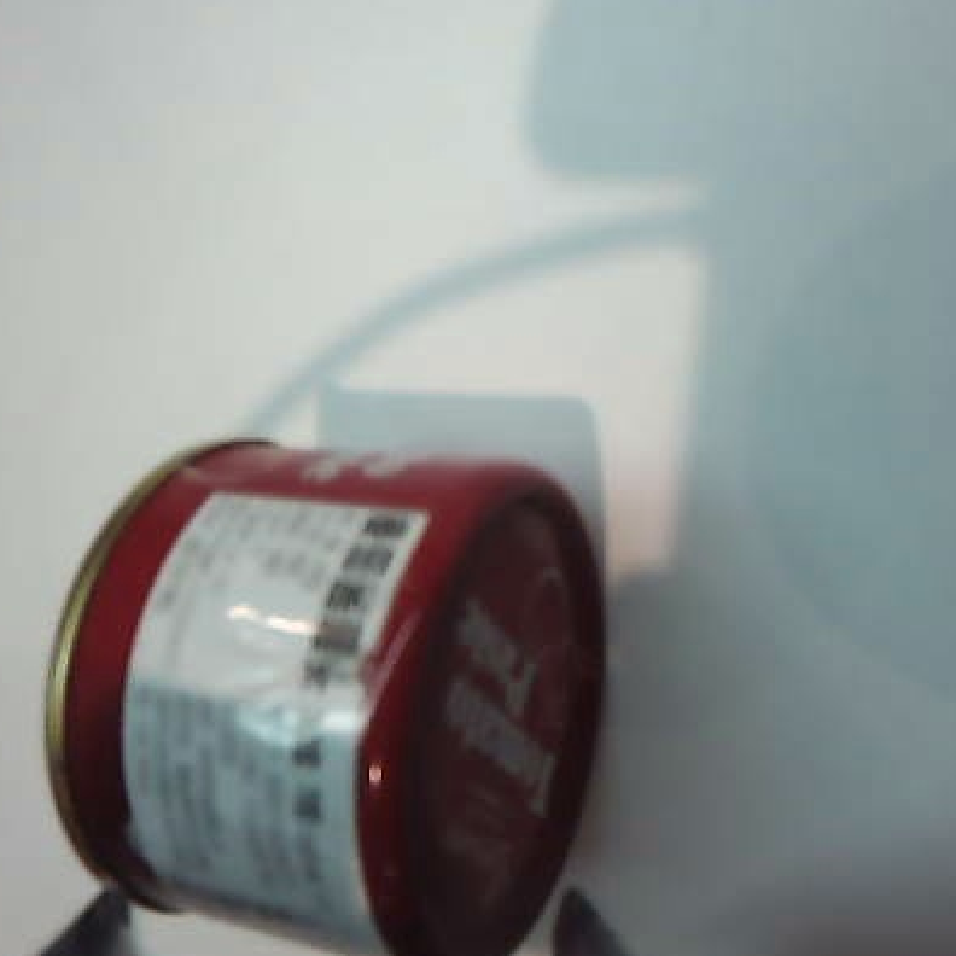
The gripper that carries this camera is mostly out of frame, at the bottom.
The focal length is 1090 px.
Question: Ignoring left-right and up-down, how far ahead of the fingers along the gripper's pointing direction is the can?
Answer: 0.8 centimeters.

Question: Q: in the gripper's own frame, how should the end effector translate to align with the can?
Answer: Left 0.1 centimeters / up 2.3 centimeters.

